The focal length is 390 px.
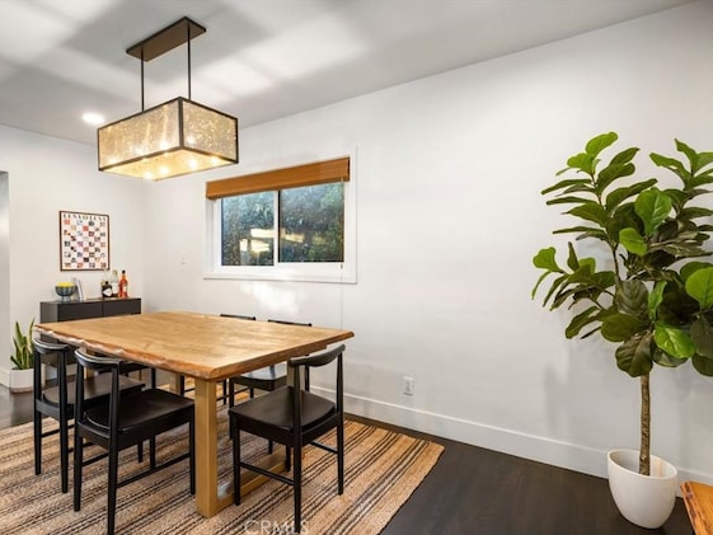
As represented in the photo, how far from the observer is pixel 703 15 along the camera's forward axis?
201cm

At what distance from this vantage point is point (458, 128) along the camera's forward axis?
270 centimetres

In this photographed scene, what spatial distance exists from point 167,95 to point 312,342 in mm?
2379

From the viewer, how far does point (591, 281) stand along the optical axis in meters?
1.91

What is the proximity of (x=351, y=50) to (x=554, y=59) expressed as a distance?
1242 millimetres

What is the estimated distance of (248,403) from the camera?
6.64 ft

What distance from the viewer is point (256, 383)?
260 centimetres

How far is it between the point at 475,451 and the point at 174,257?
371 cm

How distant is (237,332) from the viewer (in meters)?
2.43

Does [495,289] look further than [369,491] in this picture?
Yes

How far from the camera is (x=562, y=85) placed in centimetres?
237

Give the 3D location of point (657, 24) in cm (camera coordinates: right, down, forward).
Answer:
(162, -131, 212)

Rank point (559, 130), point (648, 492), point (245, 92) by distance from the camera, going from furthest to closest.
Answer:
point (245, 92)
point (559, 130)
point (648, 492)

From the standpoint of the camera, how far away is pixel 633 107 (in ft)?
7.18

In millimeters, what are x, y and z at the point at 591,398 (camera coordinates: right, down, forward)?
(1364, 760, 2277)

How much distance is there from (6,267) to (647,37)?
5.46m

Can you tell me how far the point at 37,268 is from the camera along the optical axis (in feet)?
13.1

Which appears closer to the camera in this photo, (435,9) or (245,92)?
(435,9)

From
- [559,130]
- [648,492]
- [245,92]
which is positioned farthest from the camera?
[245,92]

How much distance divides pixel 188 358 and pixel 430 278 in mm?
1699

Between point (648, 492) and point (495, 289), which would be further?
point (495, 289)

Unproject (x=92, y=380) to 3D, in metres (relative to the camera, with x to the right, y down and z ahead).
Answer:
(-1.62, 0.70, 2.39)

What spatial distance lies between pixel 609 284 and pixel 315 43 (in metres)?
2.10
